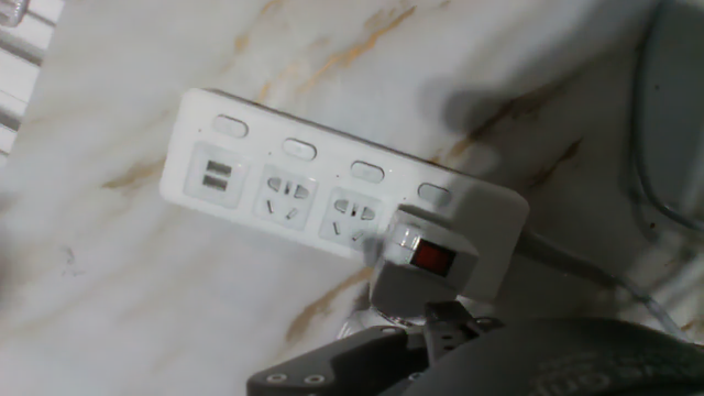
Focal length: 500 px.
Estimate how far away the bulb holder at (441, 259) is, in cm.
23.9
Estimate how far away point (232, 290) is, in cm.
33.8
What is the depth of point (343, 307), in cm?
33.9
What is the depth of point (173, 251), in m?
0.334
